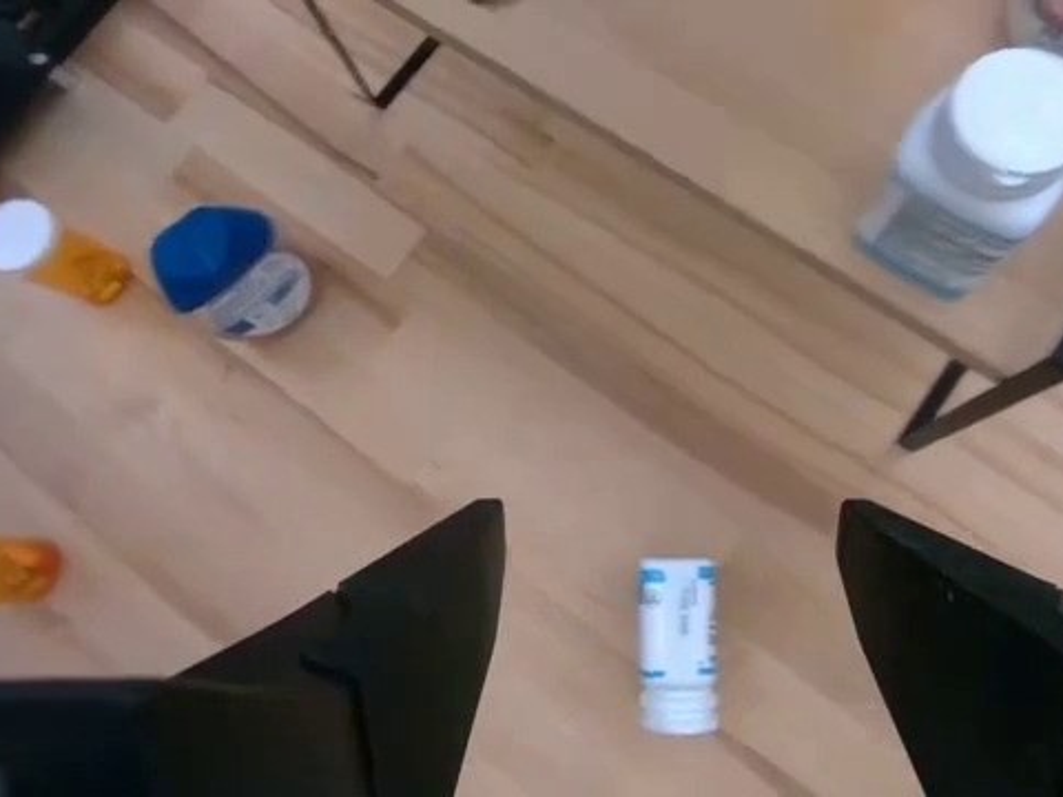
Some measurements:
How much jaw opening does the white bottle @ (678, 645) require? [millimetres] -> 36 millimetres.
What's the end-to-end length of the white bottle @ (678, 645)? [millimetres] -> 82 millimetres.
